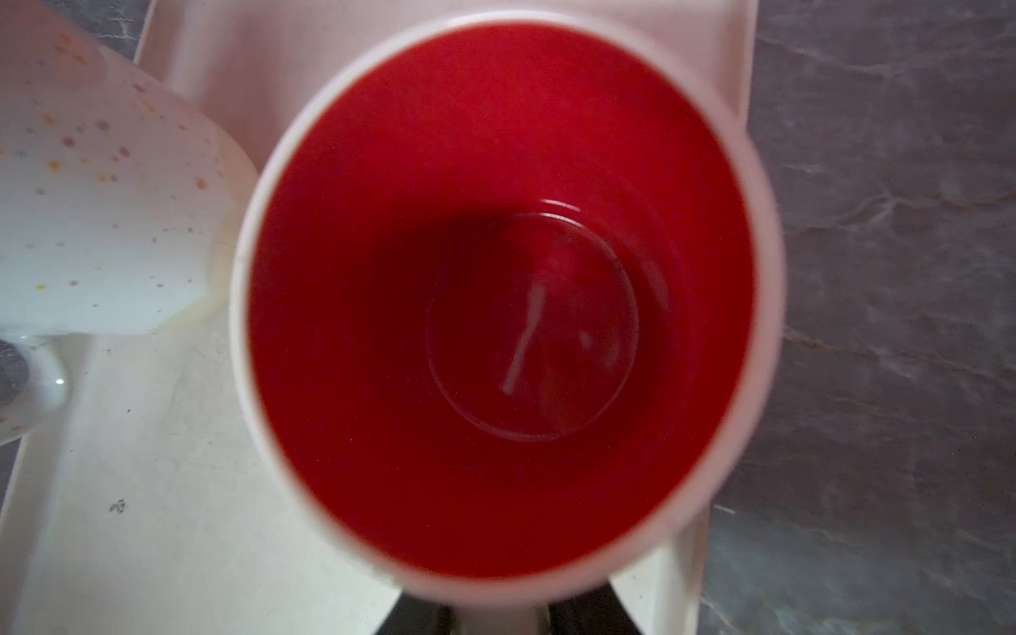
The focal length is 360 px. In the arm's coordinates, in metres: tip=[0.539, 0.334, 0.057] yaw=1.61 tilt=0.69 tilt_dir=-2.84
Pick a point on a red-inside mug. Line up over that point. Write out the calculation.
Red-inside mug: at (506, 311)
Going straight down, the gripper lands at: (517, 478)
Offset right in the picture ~ -0.001 m
Offset up in the picture ~ 0.054 m
Picture right, in the arm's axes = (cos(yaw), sin(yaw)) = (cos(1.61), sin(1.61)) = (-0.039, 0.999)
Picture up, in the arm's axes = (-sin(yaw), cos(yaw)) = (-0.999, -0.039)
Move = offset right * picture right + offset up * picture up = -0.001 * (-0.039, 0.999) + 0.054 * (-0.999, -0.039) = (-0.054, -0.003) m
Goal = tip + move = (0.539, 0.334) + (-0.054, -0.003) = (0.485, 0.331) m
Distance to move = sqrt((-0.054)**2 + (-0.003)**2) = 0.054 m
Lined up to begin with (within 0.02 m)? 0.054 >= 0.02, so no
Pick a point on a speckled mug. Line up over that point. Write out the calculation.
Speckled mug: at (128, 181)
Going straight down, the gripper lands at: (517, 478)
Offset right in the picture ~ -0.096 m
Offset up in the picture ~ 0.082 m
Picture right, in the arm's axes = (cos(yaw), sin(yaw)) = (cos(1.61), sin(1.61)) = (-0.039, 0.999)
Picture up, in the arm's axes = (-sin(yaw), cos(yaw)) = (-0.999, -0.039)
Move = offset right * picture right + offset up * picture up = -0.096 * (-0.039, 0.999) + 0.082 * (-0.999, -0.039) = (-0.078, -0.099) m
Goal = tip + move = (0.539, 0.334) + (-0.078, -0.099) = (0.461, 0.235) m
Distance to move = sqrt((-0.078)**2 + (-0.099)**2) = 0.126 m
Lined up to begin with (within 0.02 m)? 0.126 >= 0.02, so no
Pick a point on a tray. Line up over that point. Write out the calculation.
Tray: at (153, 534)
Going straight down, the gripper lands at: (517, 478)
Offset right in the picture ~ -0.154 m
Offset up in the picture ~ -0.026 m
Picture right, in the arm's axes = (cos(yaw), sin(yaw)) = (cos(1.61), sin(1.61)) = (-0.039, 0.999)
Picture up, in the arm's axes = (-sin(yaw), cos(yaw)) = (-0.999, -0.039)
Move = offset right * picture right + offset up * picture up = -0.154 * (-0.039, 0.999) + (-0.026) * (-0.999, -0.039) = (0.032, -0.153) m
Goal = tip + move = (0.539, 0.334) + (0.032, -0.153) = (0.571, 0.181) m
Distance to move = sqrt(0.032**2 + (-0.153)**2) = 0.156 m
Lined up to begin with (within 0.02 m)? 0.156 >= 0.02, so no
